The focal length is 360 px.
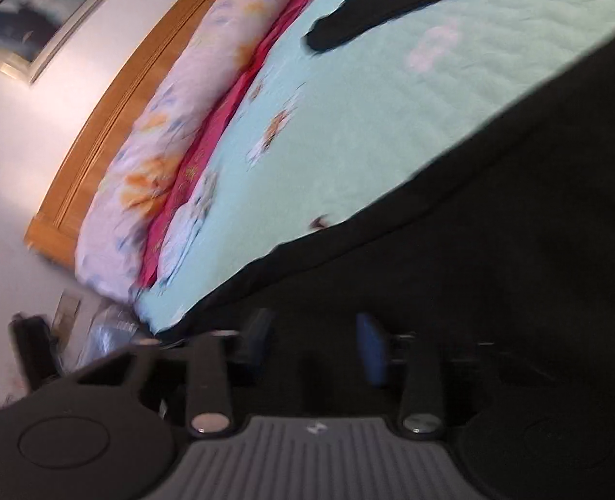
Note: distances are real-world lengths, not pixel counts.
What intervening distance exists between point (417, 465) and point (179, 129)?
1.046 metres

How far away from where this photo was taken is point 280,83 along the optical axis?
64.5cm

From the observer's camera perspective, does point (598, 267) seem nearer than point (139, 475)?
No

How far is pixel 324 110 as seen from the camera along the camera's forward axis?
1.162ft

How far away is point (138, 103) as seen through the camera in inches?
50.57

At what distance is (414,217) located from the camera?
15.2 centimetres

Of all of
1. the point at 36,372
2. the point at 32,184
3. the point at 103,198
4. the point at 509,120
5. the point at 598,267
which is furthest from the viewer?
the point at 32,184

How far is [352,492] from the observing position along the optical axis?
4.5 cm

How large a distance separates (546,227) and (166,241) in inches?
30.08

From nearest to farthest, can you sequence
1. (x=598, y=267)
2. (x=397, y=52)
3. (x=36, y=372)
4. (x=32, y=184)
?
1. (x=598, y=267)
2. (x=36, y=372)
3. (x=397, y=52)
4. (x=32, y=184)

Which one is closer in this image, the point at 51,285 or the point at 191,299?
the point at 191,299

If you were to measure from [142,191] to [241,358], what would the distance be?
0.927 metres

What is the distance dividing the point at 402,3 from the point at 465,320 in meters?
0.331

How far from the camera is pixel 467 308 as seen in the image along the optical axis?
0.118 m

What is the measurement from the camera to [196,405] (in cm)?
6.4

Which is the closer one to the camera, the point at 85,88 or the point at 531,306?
the point at 531,306

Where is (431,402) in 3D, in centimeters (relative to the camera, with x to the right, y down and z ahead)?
(2.4, 3.1, 6.5)

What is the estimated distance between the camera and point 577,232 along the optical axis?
3.56 inches

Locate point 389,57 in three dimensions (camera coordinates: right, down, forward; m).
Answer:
(0.070, -0.165, 0.274)

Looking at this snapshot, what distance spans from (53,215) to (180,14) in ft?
3.480

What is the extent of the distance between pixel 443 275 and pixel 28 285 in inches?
60.78

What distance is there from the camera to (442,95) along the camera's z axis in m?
0.188

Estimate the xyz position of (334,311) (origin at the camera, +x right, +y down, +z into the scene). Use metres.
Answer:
(0.013, 0.029, 0.168)
